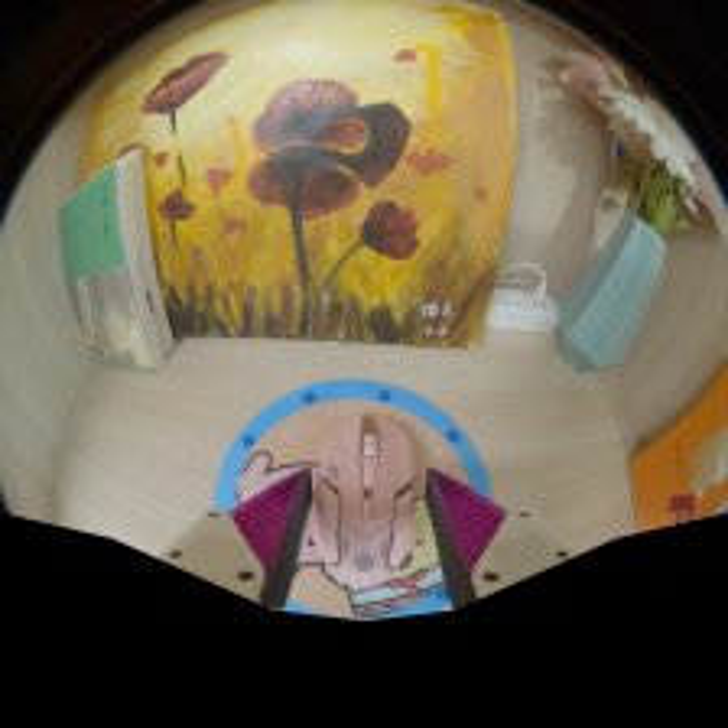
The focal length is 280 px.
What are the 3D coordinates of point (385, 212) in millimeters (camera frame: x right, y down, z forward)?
(16, -114, 195)

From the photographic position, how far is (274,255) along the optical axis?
22.1cm

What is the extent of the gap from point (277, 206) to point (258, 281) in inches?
2.82

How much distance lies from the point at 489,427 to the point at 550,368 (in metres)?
0.120

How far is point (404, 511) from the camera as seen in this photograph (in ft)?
0.506

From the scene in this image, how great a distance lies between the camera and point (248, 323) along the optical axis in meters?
0.266

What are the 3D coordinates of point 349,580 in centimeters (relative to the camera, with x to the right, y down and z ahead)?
(-0.9, 13.4, 13.7)

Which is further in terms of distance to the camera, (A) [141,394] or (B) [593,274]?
(A) [141,394]

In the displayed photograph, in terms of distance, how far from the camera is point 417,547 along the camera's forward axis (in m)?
0.167

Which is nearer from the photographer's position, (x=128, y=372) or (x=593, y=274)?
(x=593, y=274)

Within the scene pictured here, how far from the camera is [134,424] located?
215mm

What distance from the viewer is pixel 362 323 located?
26.0 centimetres

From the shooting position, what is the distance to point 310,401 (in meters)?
0.241

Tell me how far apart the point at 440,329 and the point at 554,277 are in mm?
215

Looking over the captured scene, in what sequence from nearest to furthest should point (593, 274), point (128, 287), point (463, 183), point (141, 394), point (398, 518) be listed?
1. point (398, 518)
2. point (463, 183)
3. point (128, 287)
4. point (593, 274)
5. point (141, 394)

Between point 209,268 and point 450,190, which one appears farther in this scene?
point 209,268

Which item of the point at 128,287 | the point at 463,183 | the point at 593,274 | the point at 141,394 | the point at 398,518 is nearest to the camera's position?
the point at 398,518

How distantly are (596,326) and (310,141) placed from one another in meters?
0.308

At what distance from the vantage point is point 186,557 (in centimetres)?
6.1

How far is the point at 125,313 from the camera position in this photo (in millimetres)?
211

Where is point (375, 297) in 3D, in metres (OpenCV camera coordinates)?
(0.009, -0.057, 0.242)

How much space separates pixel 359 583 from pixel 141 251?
0.332 m

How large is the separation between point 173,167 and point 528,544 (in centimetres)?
34.4
